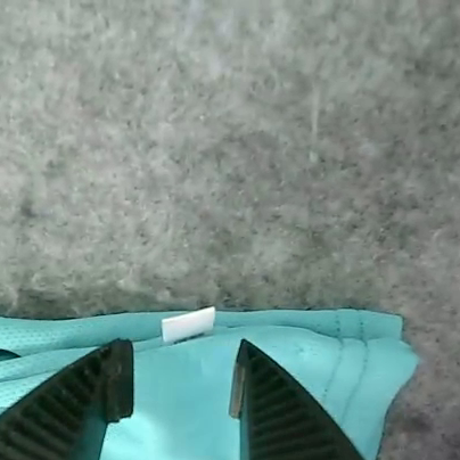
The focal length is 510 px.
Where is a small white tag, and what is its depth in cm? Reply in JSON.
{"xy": [187, 326], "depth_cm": 15.3}
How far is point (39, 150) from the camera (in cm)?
13.4
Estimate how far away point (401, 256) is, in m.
0.147
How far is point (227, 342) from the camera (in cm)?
15.2
